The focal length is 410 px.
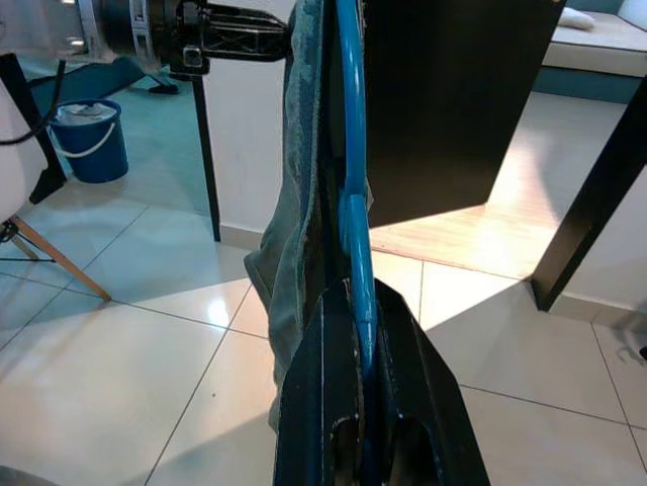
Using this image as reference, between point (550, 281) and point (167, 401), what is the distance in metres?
1.090

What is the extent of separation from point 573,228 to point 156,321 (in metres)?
1.189

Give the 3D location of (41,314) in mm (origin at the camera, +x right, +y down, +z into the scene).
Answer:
(-805, 220, 1166)

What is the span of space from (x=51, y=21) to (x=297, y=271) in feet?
0.784

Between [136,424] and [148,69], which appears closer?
[148,69]

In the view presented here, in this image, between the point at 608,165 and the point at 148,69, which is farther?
the point at 608,165

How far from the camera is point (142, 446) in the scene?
3.013 feet

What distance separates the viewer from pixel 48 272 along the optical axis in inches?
50.54

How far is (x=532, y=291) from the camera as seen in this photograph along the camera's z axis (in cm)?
126.0

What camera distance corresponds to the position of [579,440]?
937 mm

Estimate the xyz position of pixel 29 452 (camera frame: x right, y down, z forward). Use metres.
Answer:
(-0.643, 0.471, 0.898)

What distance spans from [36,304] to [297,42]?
1.374 m

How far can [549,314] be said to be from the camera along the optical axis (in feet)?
3.932

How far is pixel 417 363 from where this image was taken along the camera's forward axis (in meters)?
0.071

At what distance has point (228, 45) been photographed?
273 mm

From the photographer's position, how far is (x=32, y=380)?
101.8 cm

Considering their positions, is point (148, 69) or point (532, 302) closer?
point (148, 69)

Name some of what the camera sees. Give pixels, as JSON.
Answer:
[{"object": "blue bucket", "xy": [90, 136]}]
